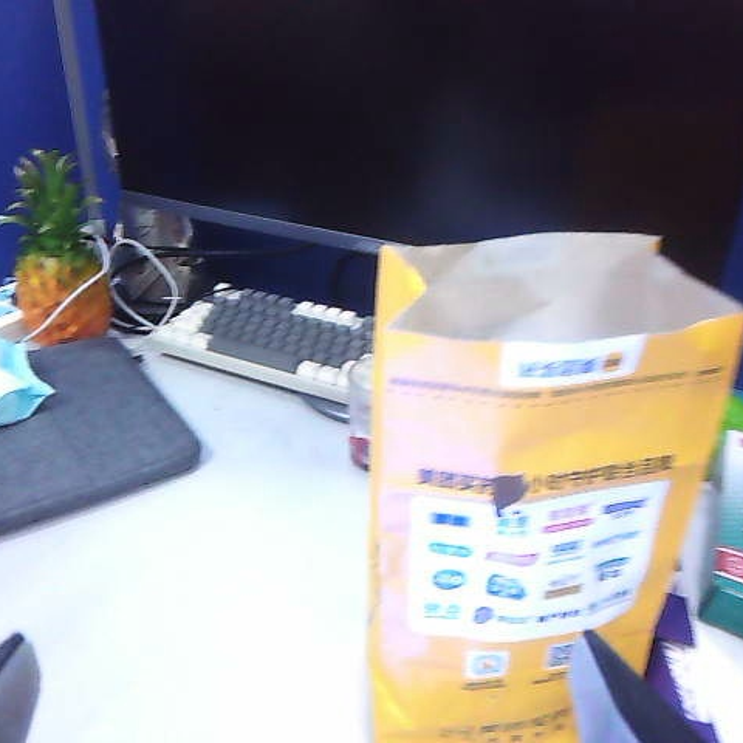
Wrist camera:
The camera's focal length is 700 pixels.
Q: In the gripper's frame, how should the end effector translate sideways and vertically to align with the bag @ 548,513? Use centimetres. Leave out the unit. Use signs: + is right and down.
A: [+8.4, +13.5]
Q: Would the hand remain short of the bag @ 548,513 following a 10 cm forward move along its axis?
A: Yes
